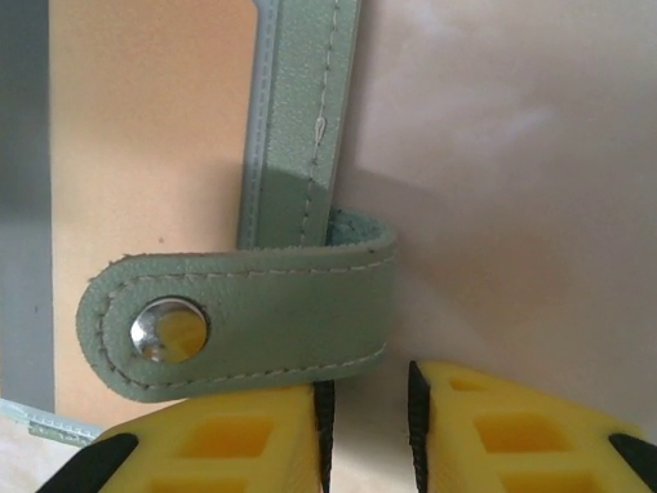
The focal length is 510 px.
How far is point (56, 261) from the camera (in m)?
0.096
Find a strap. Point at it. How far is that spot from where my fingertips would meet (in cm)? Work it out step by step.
Where the fingertips would meet: at (374, 380), depth ~ 9.3 cm
Strap: at (297, 315), depth ~ 7.2 cm
Ahead = object depth - fingertip depth = 7.2 - 9.3 = -2.1 cm
Right of the fingertips ~ -1.1 cm
Down from the fingertips ~ -1.7 cm
Straight-line distance = sqrt(ahead**2 + right**2 + down**2) = sqrt((-2.1)**2 + (-1.1)**2 + (-1.7)**2) = 2.9 cm
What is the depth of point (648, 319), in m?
0.080
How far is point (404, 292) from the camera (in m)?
0.088
